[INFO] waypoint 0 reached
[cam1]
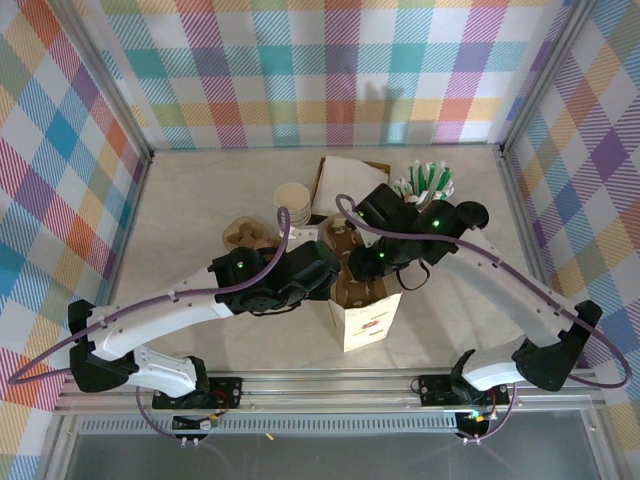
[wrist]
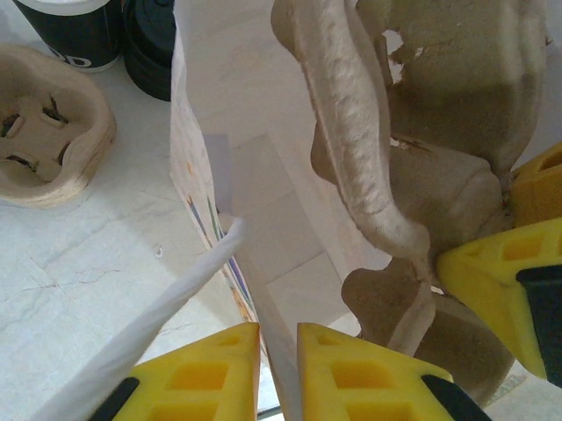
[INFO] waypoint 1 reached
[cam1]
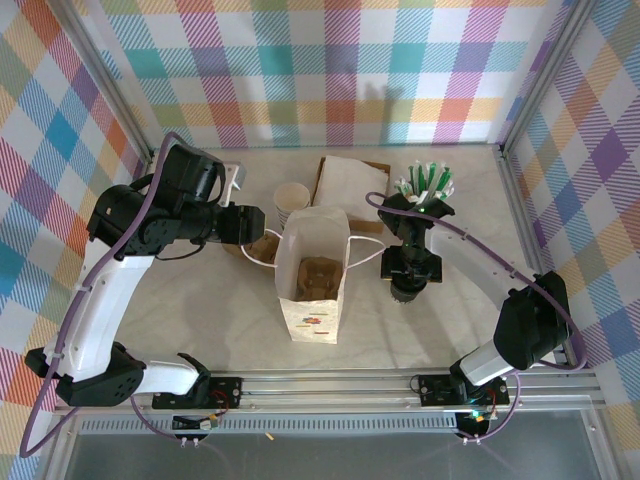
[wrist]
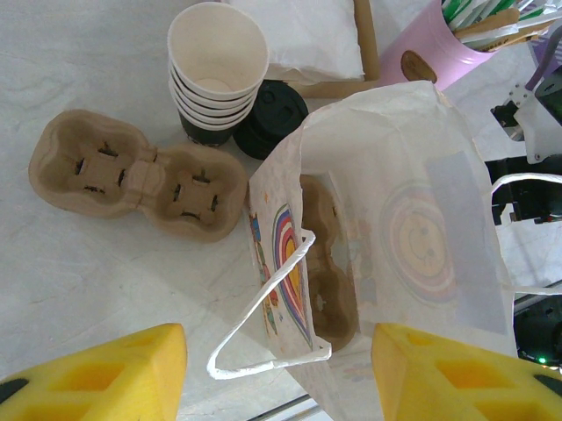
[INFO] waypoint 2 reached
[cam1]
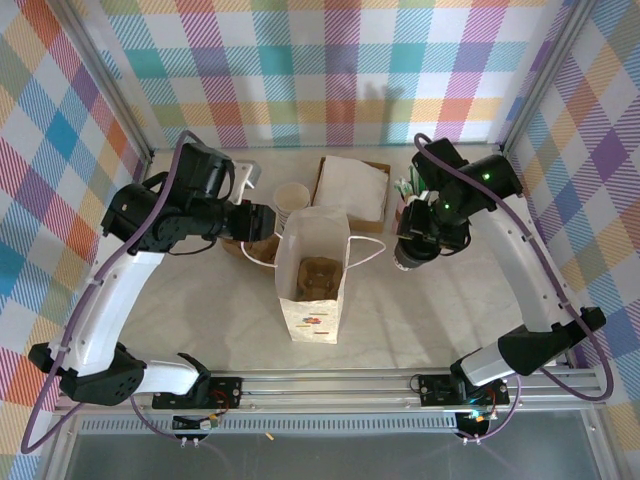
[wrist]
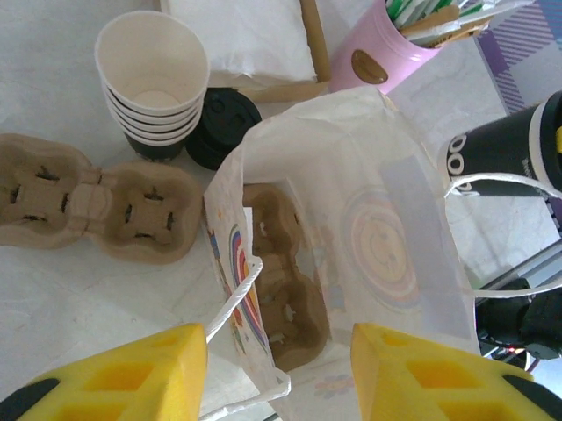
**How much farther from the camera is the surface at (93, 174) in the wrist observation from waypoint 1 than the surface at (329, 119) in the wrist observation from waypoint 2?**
5.3 in

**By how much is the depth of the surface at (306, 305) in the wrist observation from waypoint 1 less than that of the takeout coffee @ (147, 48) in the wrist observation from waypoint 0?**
2.8 in

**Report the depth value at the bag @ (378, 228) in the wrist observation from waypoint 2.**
11.8 in

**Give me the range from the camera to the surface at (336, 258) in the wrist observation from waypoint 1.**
17.1 in

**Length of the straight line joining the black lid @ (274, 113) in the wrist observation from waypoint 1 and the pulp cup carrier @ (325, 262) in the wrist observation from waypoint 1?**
7.6 in

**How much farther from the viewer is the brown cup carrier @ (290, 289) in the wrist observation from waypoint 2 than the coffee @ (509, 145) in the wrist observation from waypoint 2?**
5.6 in

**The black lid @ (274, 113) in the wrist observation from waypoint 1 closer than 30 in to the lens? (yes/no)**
yes

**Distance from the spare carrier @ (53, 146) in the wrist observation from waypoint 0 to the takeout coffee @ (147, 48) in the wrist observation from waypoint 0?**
4.4 in

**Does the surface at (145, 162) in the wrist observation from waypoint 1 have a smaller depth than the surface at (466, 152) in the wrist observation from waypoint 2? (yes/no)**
no

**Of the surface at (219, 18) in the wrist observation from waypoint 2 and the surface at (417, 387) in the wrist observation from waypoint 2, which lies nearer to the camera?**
the surface at (417, 387) in the wrist observation from waypoint 2

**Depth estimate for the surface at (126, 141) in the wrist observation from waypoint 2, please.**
16.8 in

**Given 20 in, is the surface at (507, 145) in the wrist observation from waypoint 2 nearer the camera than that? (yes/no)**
yes

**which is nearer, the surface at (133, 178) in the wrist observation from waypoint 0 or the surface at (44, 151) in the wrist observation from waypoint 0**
the surface at (44, 151) in the wrist observation from waypoint 0

